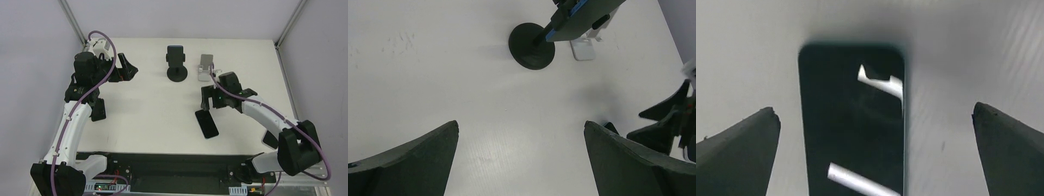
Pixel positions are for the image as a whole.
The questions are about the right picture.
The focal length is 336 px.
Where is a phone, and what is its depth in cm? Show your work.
Pixel: (853, 141)
Opposite edges: (804, 141), (906, 141)
Size in the image = 906 - 804 = 102 px
Actual size ≈ 7.4 cm
Distance from the camera = focal length * actual size / size in the image = 336 * 7.4 / 102 = 24.4 cm
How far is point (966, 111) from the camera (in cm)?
21.8
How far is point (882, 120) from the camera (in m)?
0.225
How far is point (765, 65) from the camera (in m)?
0.241
